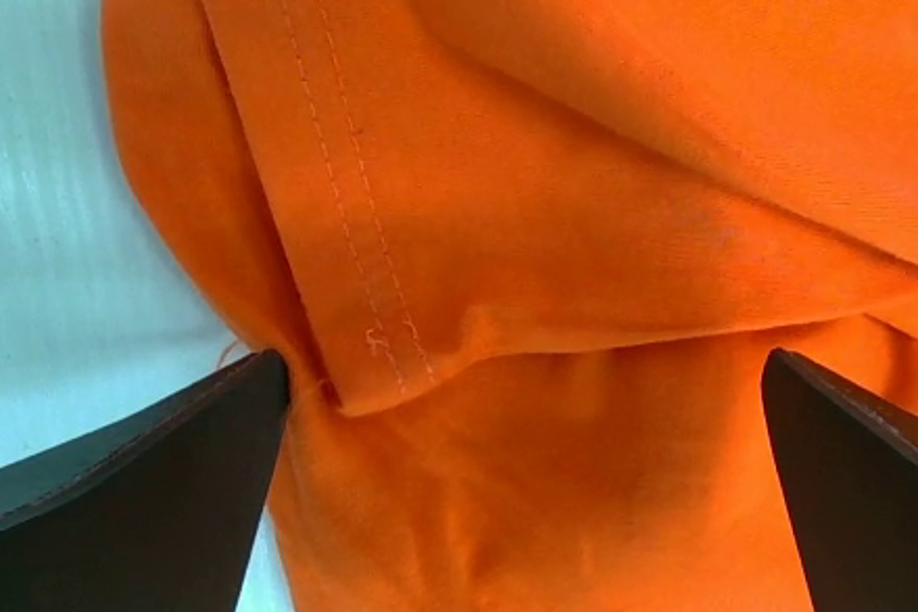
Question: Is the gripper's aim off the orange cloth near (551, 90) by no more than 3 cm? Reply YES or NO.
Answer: NO

